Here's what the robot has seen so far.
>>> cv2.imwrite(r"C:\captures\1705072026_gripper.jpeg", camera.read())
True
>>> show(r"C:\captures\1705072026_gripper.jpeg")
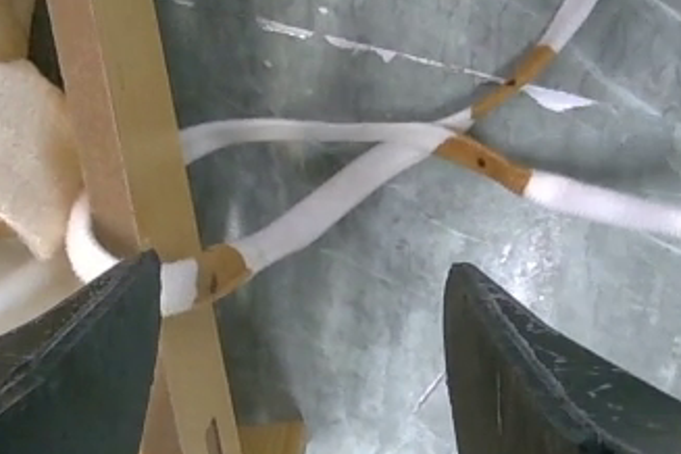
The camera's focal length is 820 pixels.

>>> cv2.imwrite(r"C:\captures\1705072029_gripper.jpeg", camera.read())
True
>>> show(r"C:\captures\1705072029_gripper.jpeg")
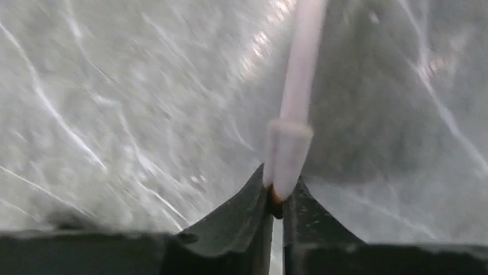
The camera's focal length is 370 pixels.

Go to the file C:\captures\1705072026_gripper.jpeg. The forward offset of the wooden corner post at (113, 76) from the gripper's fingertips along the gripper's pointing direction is 4.4 centimeters.
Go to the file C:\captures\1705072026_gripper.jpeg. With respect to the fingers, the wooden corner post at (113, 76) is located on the left.
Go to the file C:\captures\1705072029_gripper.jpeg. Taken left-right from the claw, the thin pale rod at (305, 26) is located 0.9 centimeters right.
